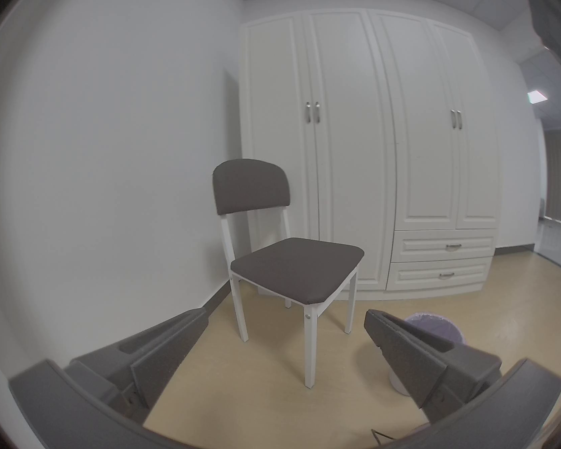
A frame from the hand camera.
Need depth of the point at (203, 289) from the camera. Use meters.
0.884 m
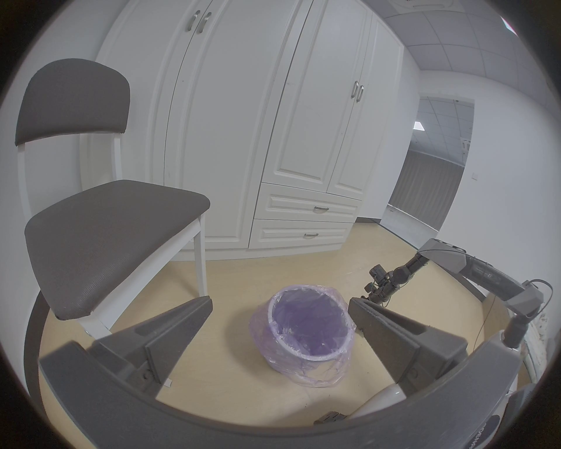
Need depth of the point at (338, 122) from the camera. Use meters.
0.649 m
